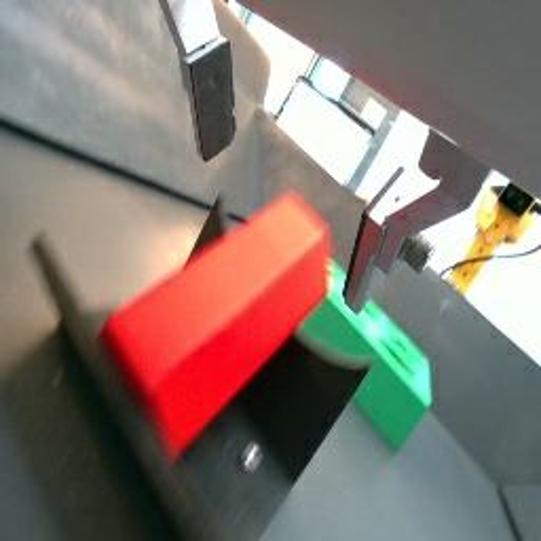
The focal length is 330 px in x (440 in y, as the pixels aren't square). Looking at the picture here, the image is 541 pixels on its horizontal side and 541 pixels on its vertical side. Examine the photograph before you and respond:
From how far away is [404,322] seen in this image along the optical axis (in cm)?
55.5

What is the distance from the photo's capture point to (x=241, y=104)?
0.633m

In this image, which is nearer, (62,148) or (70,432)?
(70,432)

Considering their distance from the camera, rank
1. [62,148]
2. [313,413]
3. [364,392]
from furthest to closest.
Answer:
[364,392] > [62,148] > [313,413]

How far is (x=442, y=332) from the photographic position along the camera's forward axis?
0.535 m

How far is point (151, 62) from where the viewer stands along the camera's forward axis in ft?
1.351

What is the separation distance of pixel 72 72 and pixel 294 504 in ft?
1.099

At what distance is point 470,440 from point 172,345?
1.787 ft

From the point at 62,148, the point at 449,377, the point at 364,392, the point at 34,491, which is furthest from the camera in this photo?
the point at 449,377

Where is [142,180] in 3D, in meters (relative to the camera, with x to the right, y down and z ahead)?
(-0.143, -0.079, 0.387)

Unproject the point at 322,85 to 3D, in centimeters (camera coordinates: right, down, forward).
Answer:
(47.7, -114.4, 270.8)

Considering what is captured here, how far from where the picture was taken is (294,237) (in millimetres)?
158

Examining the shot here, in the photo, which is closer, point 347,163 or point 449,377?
point 449,377

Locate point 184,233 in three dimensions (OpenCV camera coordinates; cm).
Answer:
(-8.7, -3.0, 36.2)

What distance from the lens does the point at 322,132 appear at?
2659 mm

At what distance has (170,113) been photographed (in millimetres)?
432

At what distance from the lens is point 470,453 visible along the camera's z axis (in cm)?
49.6

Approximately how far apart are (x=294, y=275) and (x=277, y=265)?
1.0cm

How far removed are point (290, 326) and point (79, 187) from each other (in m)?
0.217

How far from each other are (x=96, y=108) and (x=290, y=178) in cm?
40.1

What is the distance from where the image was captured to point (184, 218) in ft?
1.301

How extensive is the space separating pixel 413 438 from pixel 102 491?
365 mm

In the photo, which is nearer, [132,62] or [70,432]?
[70,432]
